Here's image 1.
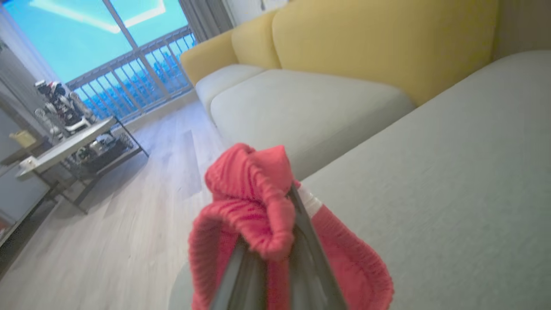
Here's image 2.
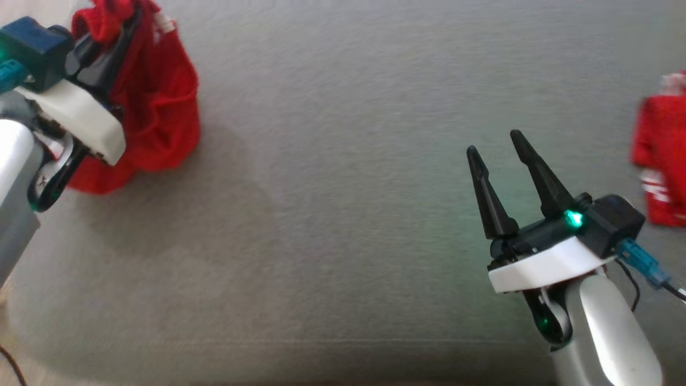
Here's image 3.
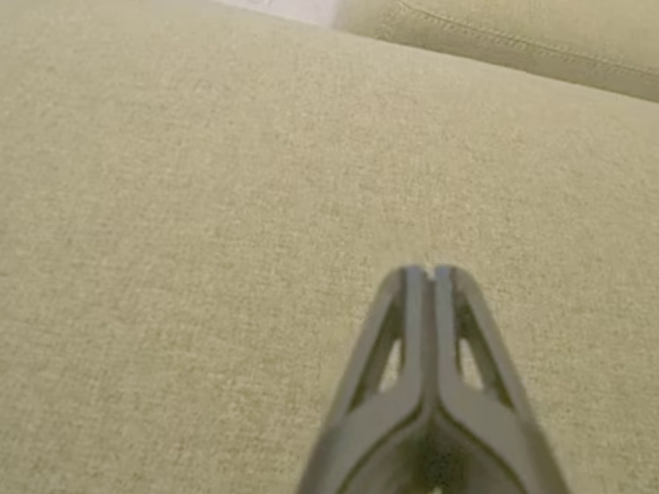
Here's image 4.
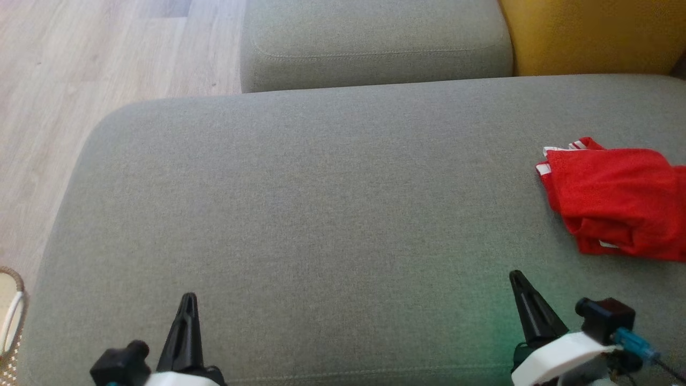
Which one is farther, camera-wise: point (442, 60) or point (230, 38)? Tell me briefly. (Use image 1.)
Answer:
point (230, 38)
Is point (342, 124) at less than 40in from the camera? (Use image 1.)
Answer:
Yep.
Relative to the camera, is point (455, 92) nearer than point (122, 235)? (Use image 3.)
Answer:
Nope.
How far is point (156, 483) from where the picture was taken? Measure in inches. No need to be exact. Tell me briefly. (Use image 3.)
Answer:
I'd estimate 9in.
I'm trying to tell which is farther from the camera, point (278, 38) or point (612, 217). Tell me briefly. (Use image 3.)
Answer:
Point (278, 38) is the more distant one.
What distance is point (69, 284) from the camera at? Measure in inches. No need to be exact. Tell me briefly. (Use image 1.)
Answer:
Point (69, 284) sits about 40in away.
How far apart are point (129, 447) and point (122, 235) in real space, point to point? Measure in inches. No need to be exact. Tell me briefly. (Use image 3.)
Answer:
Approximately 4in.
